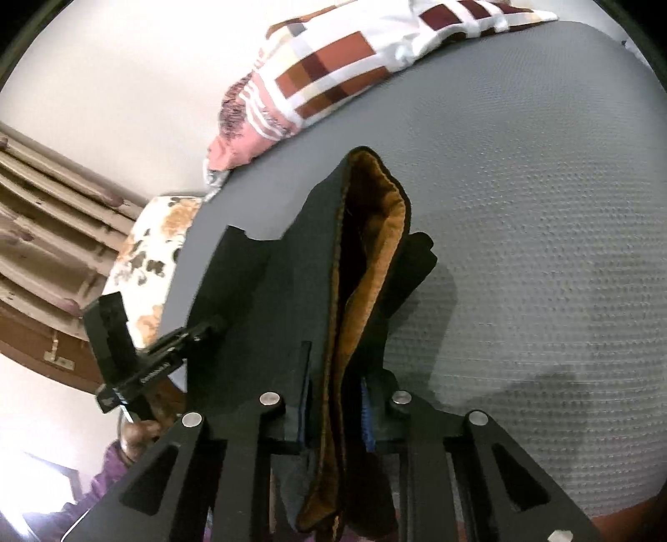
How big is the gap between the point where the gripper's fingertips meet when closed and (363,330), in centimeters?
4.3

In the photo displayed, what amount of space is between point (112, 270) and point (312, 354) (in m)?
1.018

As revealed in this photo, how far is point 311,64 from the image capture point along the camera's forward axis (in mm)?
285

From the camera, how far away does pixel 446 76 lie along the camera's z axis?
0.218 m

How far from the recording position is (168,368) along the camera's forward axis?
0.612ft

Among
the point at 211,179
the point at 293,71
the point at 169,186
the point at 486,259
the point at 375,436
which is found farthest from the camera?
the point at 169,186

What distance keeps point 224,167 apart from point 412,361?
1.961 ft

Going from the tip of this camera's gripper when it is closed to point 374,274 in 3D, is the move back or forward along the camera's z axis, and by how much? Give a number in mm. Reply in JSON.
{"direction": "back", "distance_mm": 30}

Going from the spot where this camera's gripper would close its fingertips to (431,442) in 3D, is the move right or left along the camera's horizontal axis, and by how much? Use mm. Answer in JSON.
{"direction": "right", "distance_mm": 26}

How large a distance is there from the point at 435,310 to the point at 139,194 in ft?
4.378

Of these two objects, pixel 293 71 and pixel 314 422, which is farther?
pixel 293 71

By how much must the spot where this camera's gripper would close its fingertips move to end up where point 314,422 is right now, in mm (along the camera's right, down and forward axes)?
(-7, 11, -50)

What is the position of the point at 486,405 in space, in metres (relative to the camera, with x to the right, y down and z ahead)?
(0.086, 0.069, 0.112)

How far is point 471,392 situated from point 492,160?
16.9cm

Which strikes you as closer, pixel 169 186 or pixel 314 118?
pixel 314 118

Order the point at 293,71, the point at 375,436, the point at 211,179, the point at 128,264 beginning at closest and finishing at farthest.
the point at 375,436, the point at 293,71, the point at 211,179, the point at 128,264

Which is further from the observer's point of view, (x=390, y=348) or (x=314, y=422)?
(x=390, y=348)

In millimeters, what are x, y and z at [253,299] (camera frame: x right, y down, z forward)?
(-78, 17, 247)

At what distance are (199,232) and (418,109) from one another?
2.038ft

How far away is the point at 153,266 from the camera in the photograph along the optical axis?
0.711m

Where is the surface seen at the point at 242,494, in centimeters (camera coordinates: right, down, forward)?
(-2.0, 4.7, 4.0)

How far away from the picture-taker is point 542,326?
0.106 m

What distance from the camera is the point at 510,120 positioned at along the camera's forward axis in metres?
0.151

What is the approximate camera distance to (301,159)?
14.35 inches

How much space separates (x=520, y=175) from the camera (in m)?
0.138

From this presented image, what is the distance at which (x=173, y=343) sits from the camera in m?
0.209

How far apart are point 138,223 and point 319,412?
1094 millimetres
